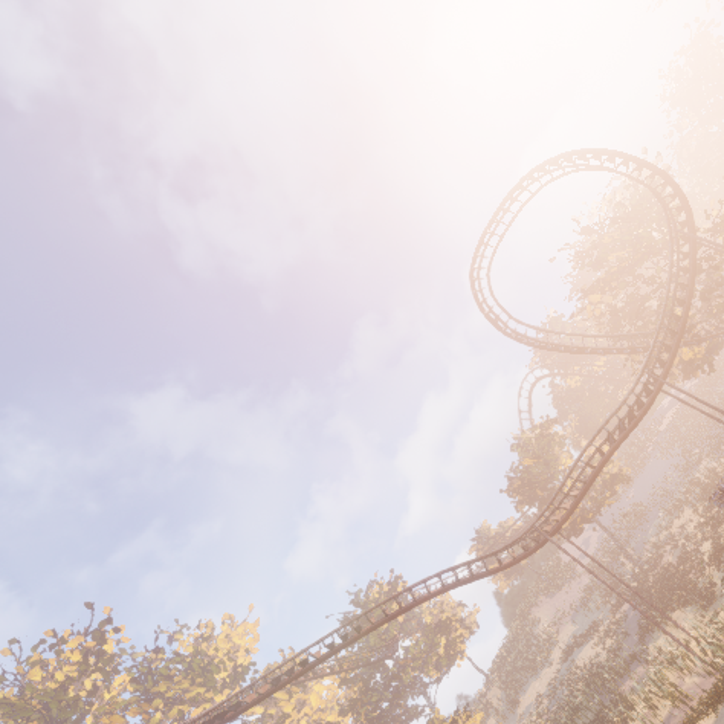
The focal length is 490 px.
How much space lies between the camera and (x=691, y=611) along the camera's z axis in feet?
94.9

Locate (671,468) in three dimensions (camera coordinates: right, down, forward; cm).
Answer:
(3619, 1248, 5458)

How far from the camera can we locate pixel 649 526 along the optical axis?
48.4 m

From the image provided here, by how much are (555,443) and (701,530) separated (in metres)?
13.3

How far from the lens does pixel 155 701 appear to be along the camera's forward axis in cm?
4678

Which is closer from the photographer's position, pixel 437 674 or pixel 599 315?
pixel 599 315

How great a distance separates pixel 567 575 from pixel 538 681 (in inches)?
658

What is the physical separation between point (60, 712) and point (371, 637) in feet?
101

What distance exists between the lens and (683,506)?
44.0 metres

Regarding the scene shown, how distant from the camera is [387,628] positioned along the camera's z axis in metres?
50.0

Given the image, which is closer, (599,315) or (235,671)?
(599,315)

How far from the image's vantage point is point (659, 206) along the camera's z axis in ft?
118

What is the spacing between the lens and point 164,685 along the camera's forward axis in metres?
45.7

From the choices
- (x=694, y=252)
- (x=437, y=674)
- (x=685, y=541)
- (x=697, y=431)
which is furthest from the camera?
(x=697, y=431)

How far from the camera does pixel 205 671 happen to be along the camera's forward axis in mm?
48999

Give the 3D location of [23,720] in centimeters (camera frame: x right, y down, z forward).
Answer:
(-3191, 3413, 4672)

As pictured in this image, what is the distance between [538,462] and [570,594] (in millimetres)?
22960

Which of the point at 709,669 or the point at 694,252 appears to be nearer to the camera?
the point at 709,669

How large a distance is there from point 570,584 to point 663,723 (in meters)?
42.6

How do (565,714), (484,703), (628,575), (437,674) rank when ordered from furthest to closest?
(484,703), (437,674), (628,575), (565,714)

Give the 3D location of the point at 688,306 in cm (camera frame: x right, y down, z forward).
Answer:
(1797, -300, 2604)

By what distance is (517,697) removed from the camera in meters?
48.2

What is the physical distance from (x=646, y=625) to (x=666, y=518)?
54.3 ft
